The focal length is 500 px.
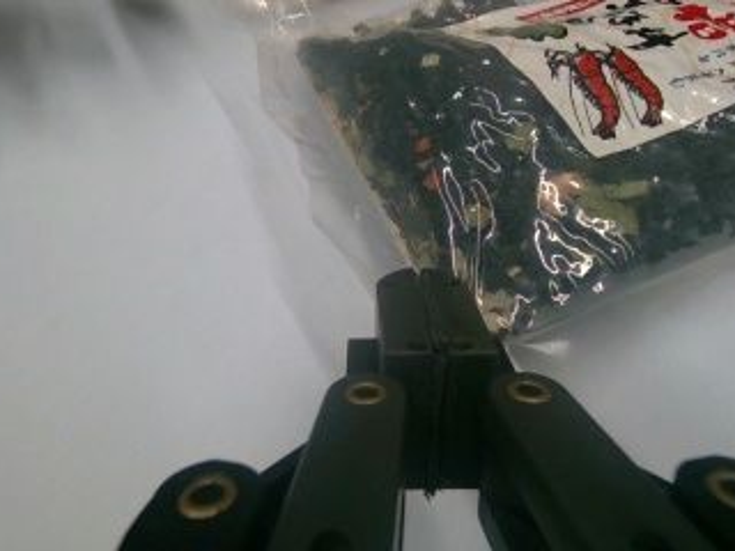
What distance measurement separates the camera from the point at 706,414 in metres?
0.122

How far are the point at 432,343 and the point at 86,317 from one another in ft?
0.416

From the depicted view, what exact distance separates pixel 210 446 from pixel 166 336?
3.9 centimetres

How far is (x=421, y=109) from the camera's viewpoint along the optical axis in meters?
0.159

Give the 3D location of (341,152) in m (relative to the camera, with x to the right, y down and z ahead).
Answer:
(-0.010, -0.047, 0.192)

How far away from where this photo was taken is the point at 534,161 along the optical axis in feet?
0.444

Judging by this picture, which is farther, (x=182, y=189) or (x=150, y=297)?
(x=182, y=189)

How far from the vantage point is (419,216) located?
0.445 ft

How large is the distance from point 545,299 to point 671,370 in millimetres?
48

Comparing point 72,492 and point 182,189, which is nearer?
point 72,492

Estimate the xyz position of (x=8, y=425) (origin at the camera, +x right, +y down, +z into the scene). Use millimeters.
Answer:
(-100, 42, 139)

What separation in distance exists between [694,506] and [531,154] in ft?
0.339

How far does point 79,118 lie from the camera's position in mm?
224

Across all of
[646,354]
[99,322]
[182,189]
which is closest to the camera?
[646,354]

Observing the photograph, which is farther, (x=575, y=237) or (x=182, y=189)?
(x=182, y=189)

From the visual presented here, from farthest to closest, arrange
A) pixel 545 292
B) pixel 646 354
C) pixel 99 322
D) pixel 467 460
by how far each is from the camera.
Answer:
pixel 99 322, pixel 646 354, pixel 545 292, pixel 467 460

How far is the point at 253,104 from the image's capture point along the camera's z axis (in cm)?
21.7

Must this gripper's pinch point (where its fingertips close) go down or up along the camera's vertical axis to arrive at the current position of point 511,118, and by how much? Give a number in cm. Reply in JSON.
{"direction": "up", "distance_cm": 5.3}

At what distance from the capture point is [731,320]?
0.446 feet

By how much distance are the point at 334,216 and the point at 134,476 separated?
0.098m

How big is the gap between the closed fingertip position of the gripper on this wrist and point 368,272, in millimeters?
48

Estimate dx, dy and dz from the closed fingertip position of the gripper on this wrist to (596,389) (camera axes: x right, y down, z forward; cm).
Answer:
(4.9, 2.3, 1.6)

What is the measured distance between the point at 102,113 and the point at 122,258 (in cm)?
9.2

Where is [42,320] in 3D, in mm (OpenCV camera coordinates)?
(-104, 14, 160)

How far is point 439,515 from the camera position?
11.5 centimetres

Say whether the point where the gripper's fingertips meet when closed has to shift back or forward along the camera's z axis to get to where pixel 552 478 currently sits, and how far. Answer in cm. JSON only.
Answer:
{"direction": "back", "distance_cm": 5.7}

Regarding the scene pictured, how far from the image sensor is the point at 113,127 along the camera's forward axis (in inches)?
8.56
